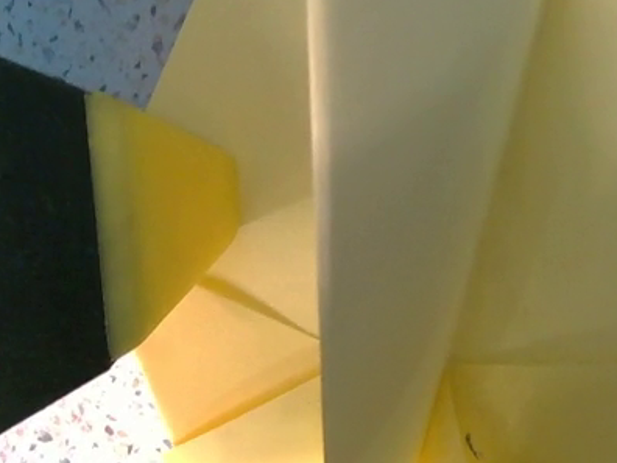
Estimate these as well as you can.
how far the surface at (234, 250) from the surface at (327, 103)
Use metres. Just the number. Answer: 0.041
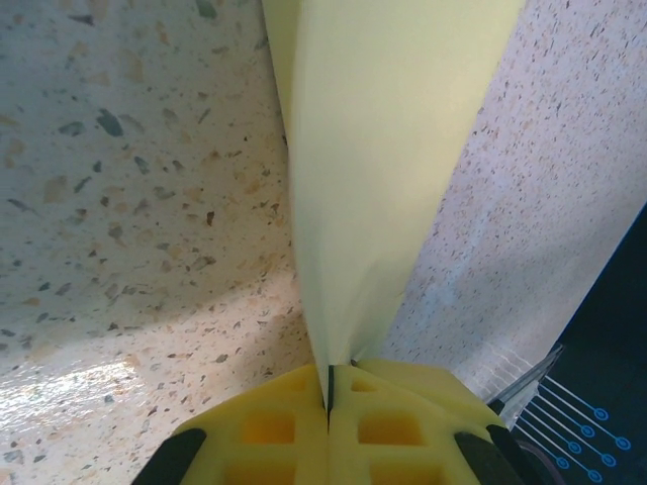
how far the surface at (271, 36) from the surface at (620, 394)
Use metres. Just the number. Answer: 0.684
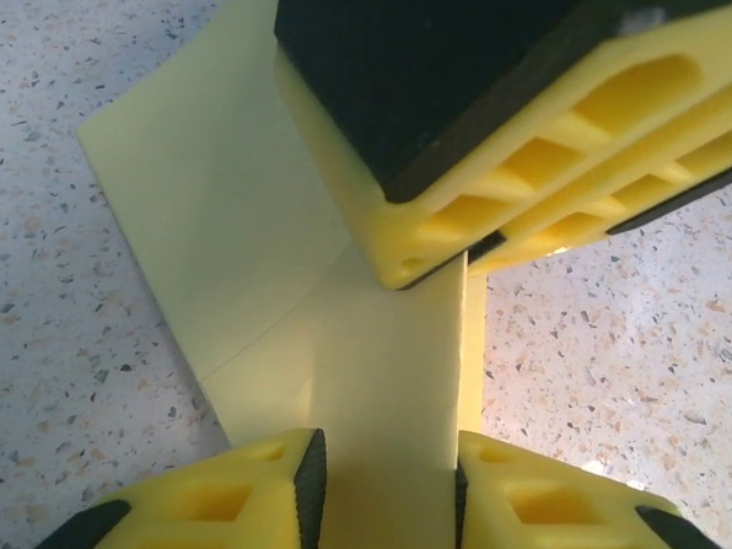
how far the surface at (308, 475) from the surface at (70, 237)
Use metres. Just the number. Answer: 0.102
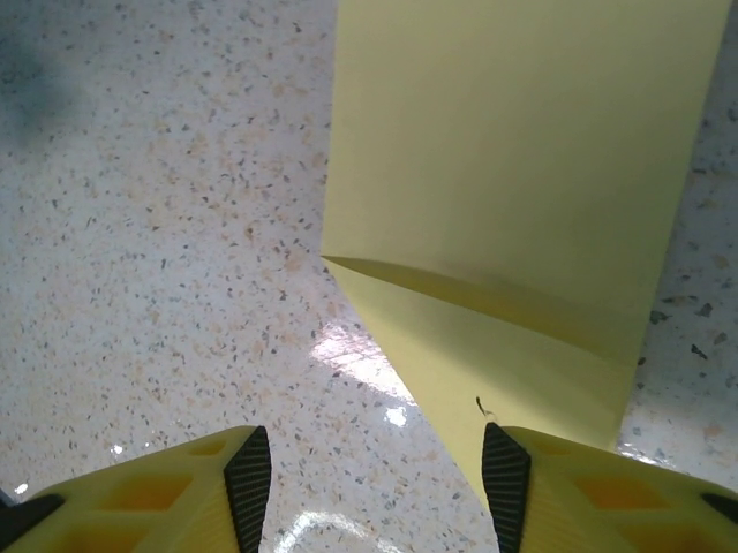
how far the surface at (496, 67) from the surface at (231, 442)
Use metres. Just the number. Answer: 0.107
